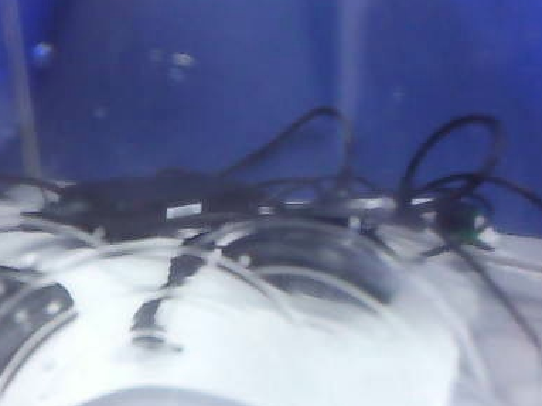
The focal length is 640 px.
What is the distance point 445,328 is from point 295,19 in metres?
0.334

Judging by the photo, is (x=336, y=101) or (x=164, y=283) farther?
(x=336, y=101)

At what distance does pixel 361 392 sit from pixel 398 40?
1.156 feet

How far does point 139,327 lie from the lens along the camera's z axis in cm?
30.8

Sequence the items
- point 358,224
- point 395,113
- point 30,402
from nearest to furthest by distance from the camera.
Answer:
point 30,402 < point 358,224 < point 395,113

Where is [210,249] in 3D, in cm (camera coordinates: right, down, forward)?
(-3.6, 2.8, 38.1)

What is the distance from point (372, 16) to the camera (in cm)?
55.1

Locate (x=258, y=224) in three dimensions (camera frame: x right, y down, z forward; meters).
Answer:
(-0.008, 0.014, 0.408)

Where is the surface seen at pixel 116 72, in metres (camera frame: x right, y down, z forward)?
(-0.155, -0.130, 0.644)

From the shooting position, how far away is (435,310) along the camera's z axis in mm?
349

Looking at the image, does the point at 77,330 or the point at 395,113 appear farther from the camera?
the point at 395,113

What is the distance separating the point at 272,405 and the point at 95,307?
0.365 feet

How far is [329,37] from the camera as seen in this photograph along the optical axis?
1.863ft

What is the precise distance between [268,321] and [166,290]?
59 mm

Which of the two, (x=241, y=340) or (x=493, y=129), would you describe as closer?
(x=241, y=340)

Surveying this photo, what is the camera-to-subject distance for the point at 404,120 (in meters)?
0.565

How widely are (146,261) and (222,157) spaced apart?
28.3cm

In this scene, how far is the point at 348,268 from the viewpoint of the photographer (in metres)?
0.371

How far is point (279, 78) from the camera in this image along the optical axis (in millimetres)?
594

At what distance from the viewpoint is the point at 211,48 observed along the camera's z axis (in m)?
0.606

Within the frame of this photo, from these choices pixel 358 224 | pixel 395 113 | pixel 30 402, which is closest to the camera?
pixel 30 402

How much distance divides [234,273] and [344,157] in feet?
0.869

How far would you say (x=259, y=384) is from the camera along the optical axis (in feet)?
0.906
